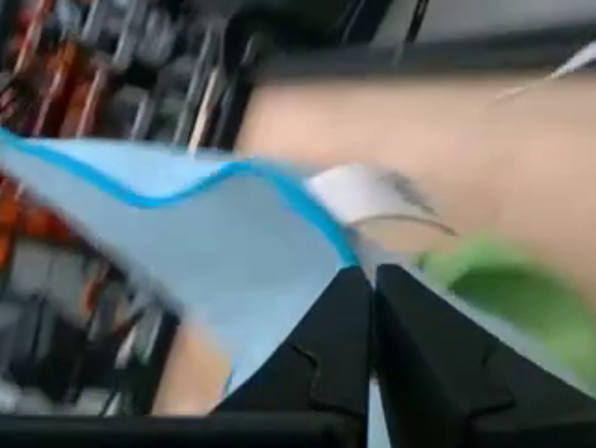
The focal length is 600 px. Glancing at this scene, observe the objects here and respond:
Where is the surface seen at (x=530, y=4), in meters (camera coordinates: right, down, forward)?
(0.596, -0.563, 1.492)

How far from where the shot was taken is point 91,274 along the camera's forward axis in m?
2.695

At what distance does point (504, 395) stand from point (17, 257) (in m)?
2.786

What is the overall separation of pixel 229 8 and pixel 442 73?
5.928ft

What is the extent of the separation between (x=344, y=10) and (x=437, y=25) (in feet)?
1.205

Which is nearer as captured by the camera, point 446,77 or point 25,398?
point 446,77

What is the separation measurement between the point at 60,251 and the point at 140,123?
0.758 meters

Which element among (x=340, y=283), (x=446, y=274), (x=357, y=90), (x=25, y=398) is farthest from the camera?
(x=25, y=398)

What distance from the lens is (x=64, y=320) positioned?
0.666 m

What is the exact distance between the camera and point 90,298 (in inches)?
96.96

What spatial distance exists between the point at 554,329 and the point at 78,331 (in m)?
0.559

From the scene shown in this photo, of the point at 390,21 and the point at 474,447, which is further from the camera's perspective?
the point at 390,21

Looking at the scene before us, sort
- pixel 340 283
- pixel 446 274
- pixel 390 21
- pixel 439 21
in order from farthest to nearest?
pixel 390 21 > pixel 439 21 > pixel 446 274 > pixel 340 283

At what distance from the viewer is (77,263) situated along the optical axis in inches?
104.69

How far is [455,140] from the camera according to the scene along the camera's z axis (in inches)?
13.66

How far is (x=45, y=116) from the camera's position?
2.175 m

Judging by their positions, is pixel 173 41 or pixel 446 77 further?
pixel 173 41

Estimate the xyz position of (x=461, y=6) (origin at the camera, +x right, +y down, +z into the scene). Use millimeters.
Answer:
(489, -651, 1747)

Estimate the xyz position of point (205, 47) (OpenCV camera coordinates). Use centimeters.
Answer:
(-35.9, -68.5, 229.3)

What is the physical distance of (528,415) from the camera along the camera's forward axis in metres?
0.058

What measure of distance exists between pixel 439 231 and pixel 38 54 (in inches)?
83.23

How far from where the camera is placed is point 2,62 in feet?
6.824

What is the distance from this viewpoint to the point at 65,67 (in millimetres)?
2145
